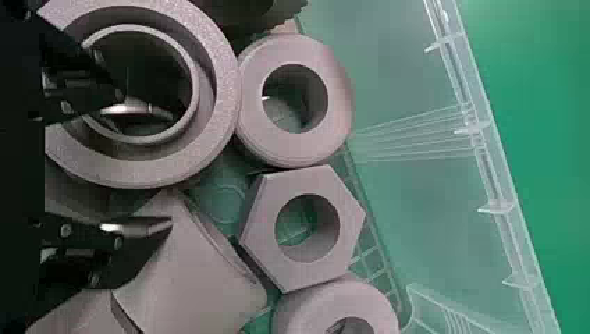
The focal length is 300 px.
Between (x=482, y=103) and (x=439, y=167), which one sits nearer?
(x=482, y=103)

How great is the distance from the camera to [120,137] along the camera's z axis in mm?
140

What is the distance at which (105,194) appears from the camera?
17.7 centimetres

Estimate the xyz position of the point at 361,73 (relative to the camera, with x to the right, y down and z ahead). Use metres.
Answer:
(0.048, -0.073, 0.225)

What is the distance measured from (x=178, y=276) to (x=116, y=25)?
13.0 cm

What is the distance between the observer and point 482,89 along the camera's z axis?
0.155m

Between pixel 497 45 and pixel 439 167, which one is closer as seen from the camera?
pixel 439 167

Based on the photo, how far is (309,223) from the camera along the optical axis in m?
0.274

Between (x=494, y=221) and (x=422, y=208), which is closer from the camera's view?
(x=494, y=221)

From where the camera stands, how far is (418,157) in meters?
0.204

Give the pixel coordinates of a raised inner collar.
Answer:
[192, 91]

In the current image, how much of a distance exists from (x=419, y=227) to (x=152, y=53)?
0.217 meters

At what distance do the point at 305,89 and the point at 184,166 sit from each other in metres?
0.140

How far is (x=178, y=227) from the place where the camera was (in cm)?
15.8

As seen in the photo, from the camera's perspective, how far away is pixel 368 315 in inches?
9.13

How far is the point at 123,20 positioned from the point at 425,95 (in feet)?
0.552

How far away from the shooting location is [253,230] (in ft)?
0.679

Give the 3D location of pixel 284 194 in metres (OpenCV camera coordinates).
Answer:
(-0.008, 0.017, 0.215)
